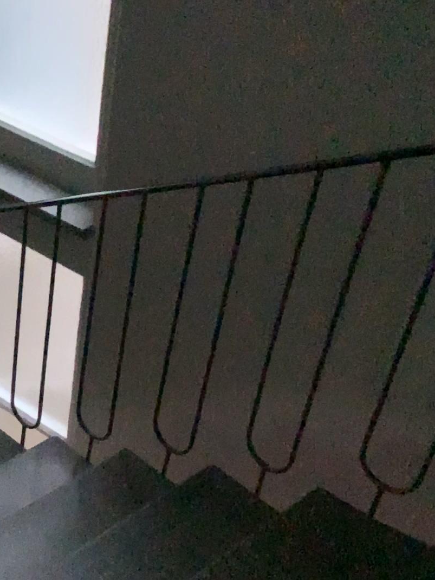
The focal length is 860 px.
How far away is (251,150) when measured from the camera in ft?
7.75

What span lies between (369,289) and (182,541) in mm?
793

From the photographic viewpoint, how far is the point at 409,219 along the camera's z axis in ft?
7.05

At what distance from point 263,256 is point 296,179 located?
0.83ft

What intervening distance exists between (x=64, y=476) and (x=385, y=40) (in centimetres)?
147

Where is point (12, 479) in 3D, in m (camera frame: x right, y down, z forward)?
(-0.61, 0.57, 2.53)

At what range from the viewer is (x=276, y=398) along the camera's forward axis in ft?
8.16

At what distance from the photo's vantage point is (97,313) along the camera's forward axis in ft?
9.37

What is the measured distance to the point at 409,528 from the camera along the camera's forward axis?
244cm

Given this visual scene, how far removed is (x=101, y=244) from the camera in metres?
2.76

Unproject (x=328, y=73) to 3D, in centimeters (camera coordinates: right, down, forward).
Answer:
(27, -53, 216)

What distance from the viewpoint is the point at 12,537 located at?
2.15 metres

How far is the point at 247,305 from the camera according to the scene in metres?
2.42

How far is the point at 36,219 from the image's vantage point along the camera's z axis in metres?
3.10

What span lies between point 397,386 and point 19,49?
1759 millimetres

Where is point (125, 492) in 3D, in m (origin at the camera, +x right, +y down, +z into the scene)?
(-0.25, 0.55, 2.30)
